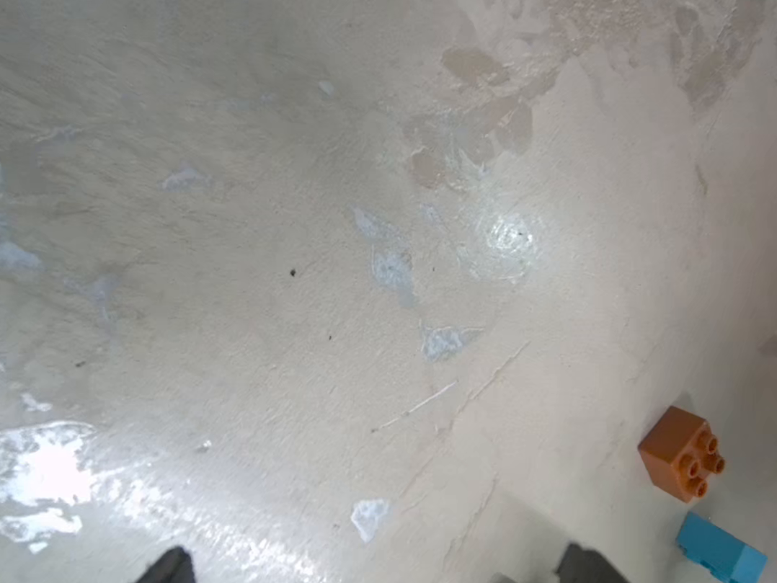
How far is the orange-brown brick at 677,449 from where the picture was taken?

9.4 inches

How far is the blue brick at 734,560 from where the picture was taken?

10.2 inches

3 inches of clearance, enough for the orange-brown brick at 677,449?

yes

